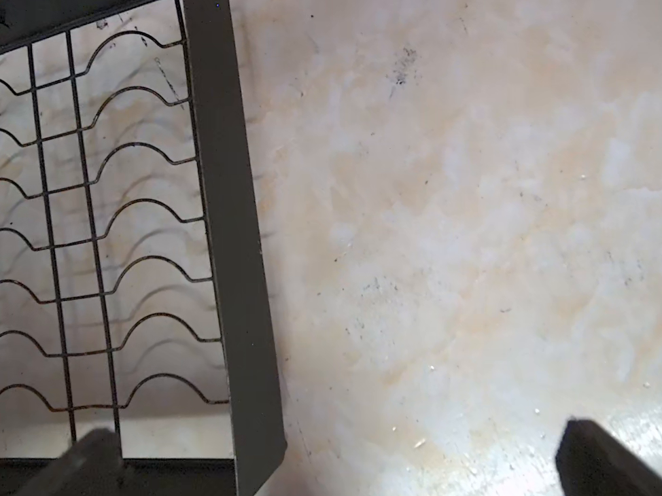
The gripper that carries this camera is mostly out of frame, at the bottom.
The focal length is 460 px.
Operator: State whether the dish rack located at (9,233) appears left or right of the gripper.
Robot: Left, that's it.
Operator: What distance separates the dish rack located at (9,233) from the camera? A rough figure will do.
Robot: 35cm from the camera.
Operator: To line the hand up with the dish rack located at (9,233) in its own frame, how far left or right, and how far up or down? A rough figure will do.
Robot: Shift 25cm left and 9cm down.
